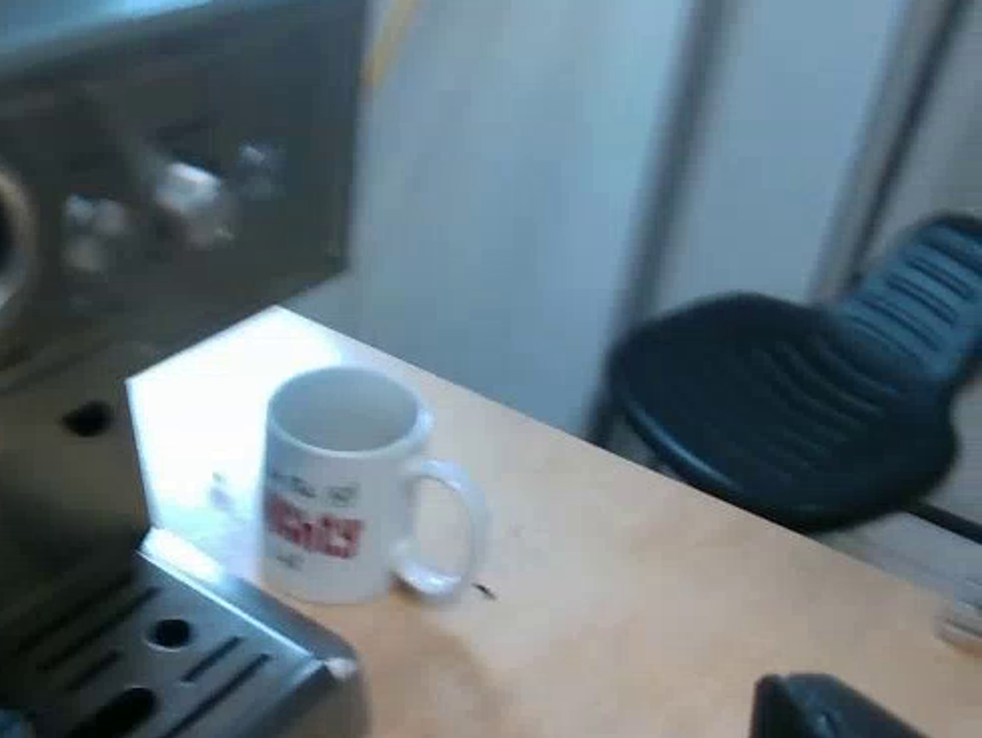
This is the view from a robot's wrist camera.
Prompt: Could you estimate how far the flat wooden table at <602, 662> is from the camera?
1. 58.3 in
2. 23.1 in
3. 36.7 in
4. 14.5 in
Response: 2

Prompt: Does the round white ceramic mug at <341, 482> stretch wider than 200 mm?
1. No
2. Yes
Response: 1

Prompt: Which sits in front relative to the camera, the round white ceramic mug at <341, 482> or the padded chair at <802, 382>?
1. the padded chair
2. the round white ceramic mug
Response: 2

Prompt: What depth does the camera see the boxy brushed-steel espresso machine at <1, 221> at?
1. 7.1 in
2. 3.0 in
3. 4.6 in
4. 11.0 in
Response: 4

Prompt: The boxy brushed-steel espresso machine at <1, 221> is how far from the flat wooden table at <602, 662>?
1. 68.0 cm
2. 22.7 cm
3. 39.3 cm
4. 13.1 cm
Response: 3

